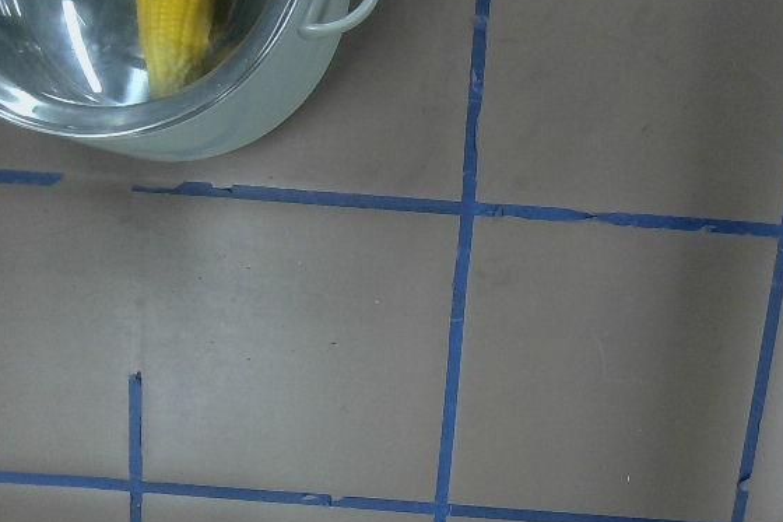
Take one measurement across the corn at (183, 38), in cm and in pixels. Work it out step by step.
Real size: about 4.0 cm
Opposite edges: (140, 38), (209, 38)
Apparent size = 209 - 140 = 69 px
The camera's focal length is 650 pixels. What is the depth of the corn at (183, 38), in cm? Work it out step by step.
Distance from the camera = focal length * real size / apparent size = 650 * 4.0 / 69 = 37.7 cm
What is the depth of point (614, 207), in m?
0.474
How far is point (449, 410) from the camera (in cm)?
50.1
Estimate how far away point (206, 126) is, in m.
0.358
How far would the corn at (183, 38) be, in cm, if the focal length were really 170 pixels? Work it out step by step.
Distance from the camera = focal length * real size / apparent size = 170 * 4.0 / 69 = 9.9 cm
